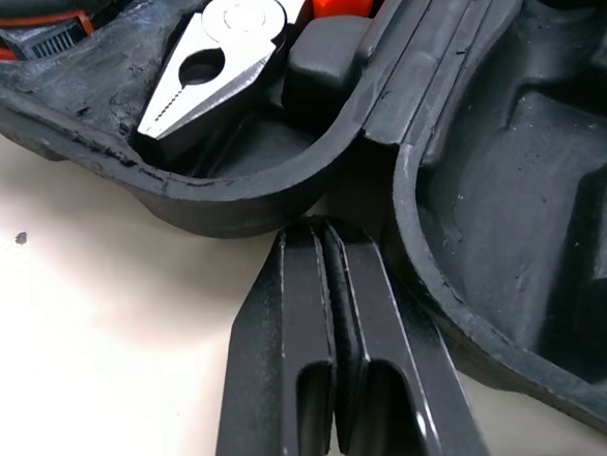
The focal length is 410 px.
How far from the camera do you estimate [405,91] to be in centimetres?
7.9

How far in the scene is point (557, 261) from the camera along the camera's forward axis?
3.49 inches

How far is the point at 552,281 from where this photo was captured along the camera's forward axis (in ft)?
0.29

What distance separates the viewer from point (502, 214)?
9.6 centimetres

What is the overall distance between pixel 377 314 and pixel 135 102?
0.213 ft

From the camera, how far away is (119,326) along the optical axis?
3.64 inches

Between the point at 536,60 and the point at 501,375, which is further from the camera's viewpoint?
the point at 536,60

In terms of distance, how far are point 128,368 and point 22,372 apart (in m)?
0.02

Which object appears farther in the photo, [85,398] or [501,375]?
[85,398]

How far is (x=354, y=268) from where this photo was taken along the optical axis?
0.230ft

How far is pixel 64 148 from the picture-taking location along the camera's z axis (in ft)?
0.24

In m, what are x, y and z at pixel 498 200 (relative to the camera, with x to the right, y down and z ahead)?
(0.046, -0.007, 0.097)

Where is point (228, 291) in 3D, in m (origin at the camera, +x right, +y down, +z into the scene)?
(-0.018, 0.015, 0.096)

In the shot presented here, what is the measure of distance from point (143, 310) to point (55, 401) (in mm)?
26

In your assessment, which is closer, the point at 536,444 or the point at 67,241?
the point at 536,444

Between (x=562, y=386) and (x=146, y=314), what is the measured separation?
8.2 centimetres

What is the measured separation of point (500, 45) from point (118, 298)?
0.11 m

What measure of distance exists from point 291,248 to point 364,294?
1.7 cm

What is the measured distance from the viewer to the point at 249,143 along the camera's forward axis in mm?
97

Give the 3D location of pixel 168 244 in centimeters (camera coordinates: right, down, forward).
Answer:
(-3.4, 0.4, 10.1)

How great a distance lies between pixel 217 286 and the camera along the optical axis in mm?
97
